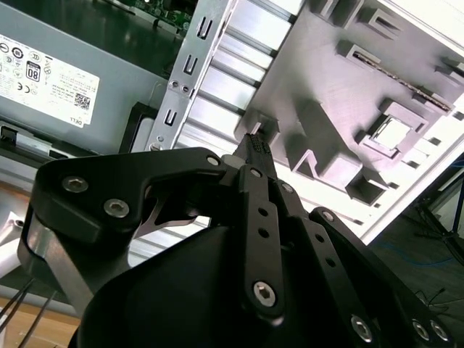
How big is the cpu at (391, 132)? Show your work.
True span ~ 3.4 cm
Opposite edges: (381, 144), (400, 122)
Apparent span = sqrt((400 - 381)**2 + (144 - 122)**2) = 29 px
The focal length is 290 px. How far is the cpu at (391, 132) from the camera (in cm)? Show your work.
Distance = focal length * true span / apparent span = 290 * 3.4 / 29 = 34.0 cm
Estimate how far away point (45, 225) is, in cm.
7.4
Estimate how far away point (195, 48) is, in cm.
16.6
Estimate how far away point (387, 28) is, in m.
0.289
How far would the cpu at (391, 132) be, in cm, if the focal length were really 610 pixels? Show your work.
Distance = focal length * true span / apparent span = 610 * 3.4 / 29 = 71.5 cm
